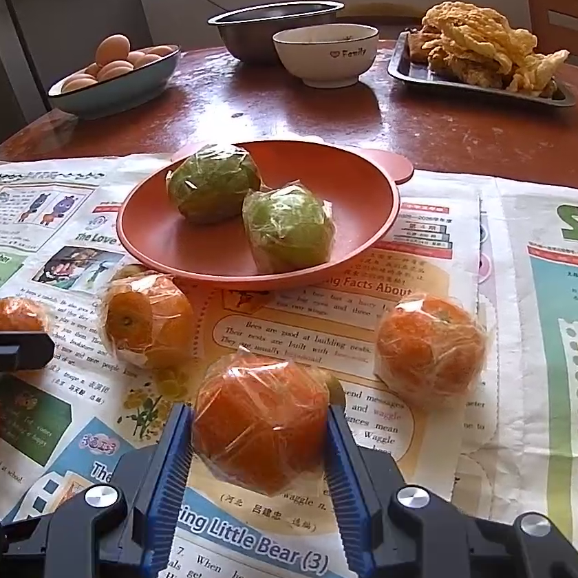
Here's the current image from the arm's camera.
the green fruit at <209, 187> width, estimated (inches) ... 2
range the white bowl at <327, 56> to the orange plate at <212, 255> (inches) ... 11
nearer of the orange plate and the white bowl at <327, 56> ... orange plate
